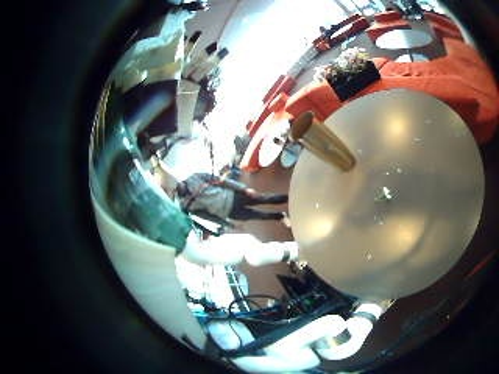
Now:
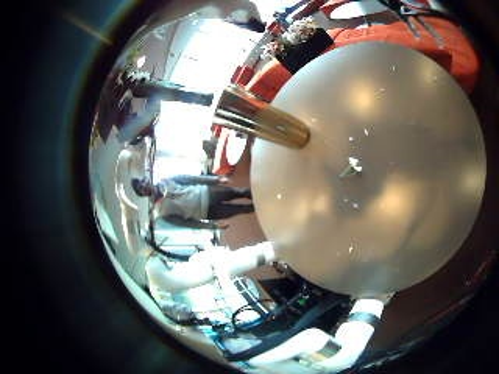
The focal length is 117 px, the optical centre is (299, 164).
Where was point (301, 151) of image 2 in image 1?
[344, 174]
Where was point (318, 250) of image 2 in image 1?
[341, 255]
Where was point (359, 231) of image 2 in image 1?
[378, 244]
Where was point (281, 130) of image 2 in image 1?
[338, 156]
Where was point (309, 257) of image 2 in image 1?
[330, 261]
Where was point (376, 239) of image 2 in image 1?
[389, 252]
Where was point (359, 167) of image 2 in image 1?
[389, 196]
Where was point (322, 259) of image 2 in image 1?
[341, 263]
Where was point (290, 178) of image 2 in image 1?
[330, 193]
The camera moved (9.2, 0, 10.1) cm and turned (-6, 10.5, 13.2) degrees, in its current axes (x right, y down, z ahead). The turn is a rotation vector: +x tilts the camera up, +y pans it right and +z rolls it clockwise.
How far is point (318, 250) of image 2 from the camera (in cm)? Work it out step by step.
Match in image 1: (341, 255)
Lens distortion: too large to triangulate
Estimated depth ≈ 29.7 cm
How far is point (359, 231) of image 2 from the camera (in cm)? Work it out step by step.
Match in image 1: (378, 244)
Lens distortion: too large to triangulate
Estimated depth ≈ 23.9 cm
